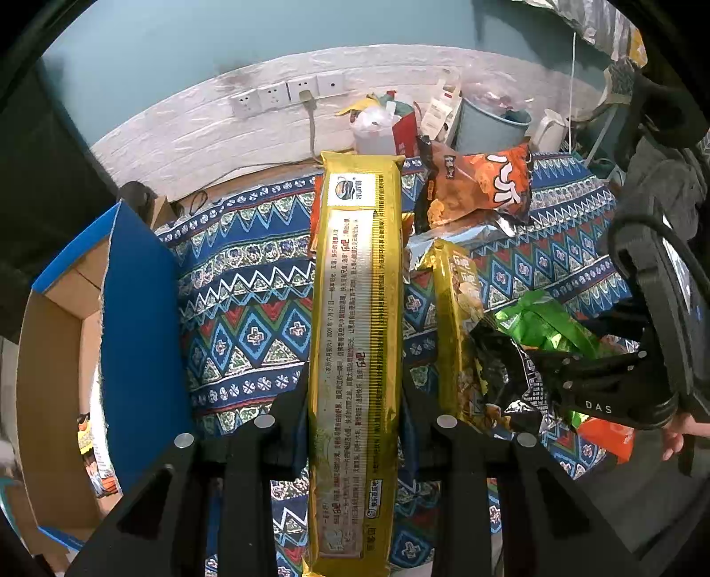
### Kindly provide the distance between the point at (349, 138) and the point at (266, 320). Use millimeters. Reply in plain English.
Going straight from the point at (349, 138) to the point at (266, 320) covers 808 millimeters.

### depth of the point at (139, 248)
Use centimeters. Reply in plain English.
The point at (139, 248) has a depth from the camera of 19.3 centimeters.

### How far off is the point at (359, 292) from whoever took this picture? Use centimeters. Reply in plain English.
The camera is separated from the point at (359, 292) by 9.3 centimeters.

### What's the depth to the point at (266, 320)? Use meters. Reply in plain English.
The z-distance from the camera to the point at (266, 320) is 0.226 meters.

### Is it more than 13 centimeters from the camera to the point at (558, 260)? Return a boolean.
true

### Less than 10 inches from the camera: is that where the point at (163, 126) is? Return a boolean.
false

